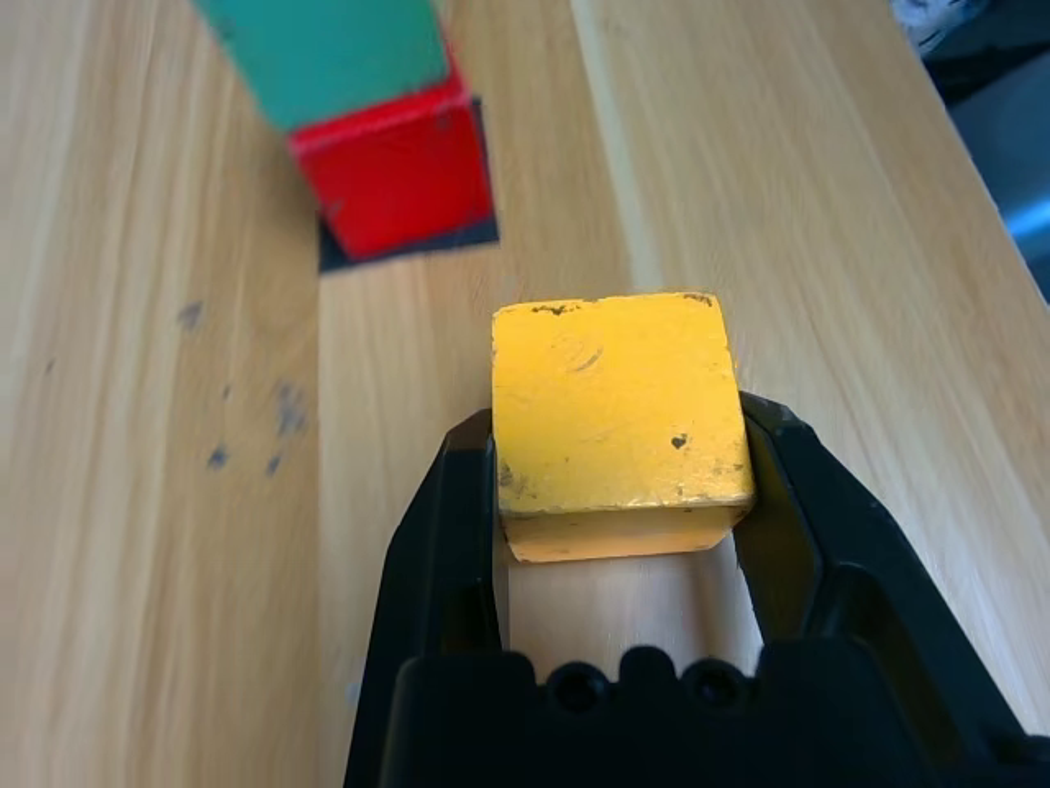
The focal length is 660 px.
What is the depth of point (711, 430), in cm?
10.5
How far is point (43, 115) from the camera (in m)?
0.21
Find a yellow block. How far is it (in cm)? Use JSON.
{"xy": [617, 422], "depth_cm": 10.6}
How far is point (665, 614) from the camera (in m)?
0.14
